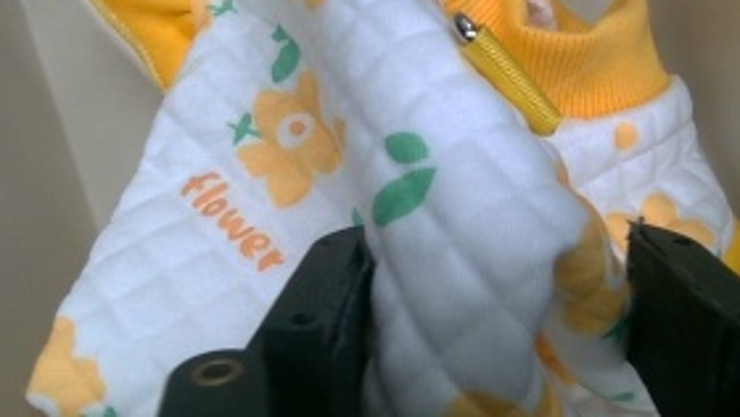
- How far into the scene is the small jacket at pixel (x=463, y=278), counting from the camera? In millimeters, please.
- approximately 71 millimeters
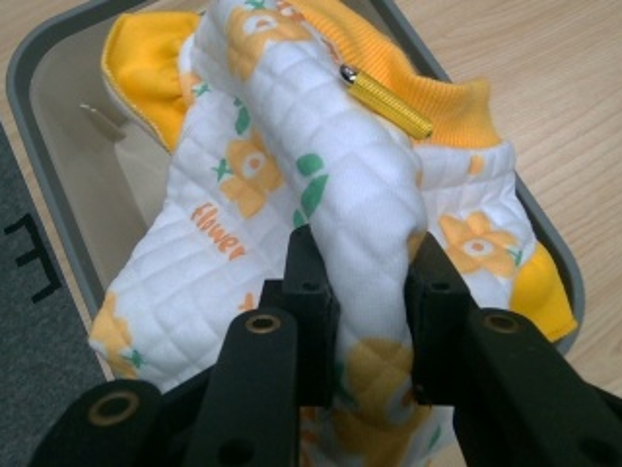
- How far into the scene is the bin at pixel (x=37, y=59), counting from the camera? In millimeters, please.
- approximately 228 millimeters
